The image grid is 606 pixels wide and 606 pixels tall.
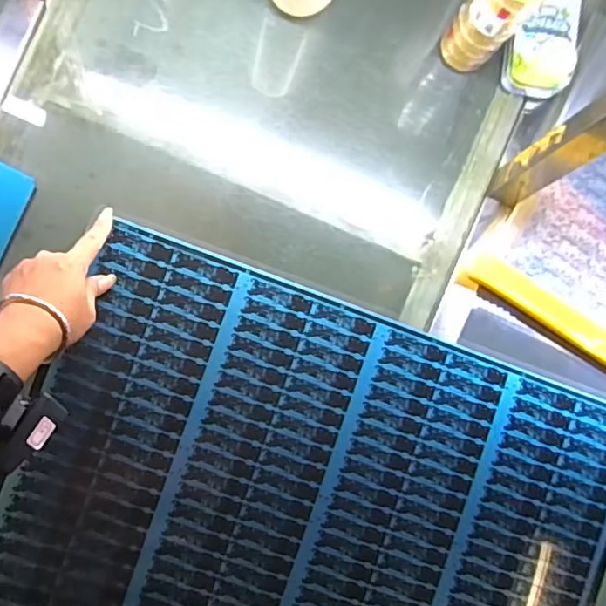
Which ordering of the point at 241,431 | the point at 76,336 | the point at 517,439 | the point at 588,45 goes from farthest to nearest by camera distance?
1. the point at 588,45
2. the point at 517,439
3. the point at 241,431
4. the point at 76,336

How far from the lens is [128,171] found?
1.840ft

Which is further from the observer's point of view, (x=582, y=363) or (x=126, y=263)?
(x=582, y=363)

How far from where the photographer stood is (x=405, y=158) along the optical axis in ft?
2.06

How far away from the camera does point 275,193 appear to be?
589 mm

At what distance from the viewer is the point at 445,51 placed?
0.64 metres

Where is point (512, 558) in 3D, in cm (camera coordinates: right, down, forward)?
(21.2, 26.4, 58.1)

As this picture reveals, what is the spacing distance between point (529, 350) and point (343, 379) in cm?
20.0

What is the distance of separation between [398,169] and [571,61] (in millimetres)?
184

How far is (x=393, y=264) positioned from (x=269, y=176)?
0.508 ft

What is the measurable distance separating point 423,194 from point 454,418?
23.1 cm

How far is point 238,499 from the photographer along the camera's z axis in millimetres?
524

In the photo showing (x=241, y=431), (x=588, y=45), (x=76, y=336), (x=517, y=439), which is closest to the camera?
(x=76, y=336)

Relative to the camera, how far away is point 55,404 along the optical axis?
419 millimetres

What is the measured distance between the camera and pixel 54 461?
1.558 ft

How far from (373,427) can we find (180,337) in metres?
0.21

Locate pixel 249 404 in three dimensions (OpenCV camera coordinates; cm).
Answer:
(-5.3, 10.1, 54.3)

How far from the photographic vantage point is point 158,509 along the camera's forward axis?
504 millimetres

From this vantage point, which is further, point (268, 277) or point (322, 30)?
point (322, 30)

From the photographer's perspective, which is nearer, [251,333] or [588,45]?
[251,333]

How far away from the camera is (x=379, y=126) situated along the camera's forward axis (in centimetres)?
62.6

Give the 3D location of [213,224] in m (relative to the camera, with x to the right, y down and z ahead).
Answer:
(-0.092, -0.075, 0.569)

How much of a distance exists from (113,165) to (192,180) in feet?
0.26
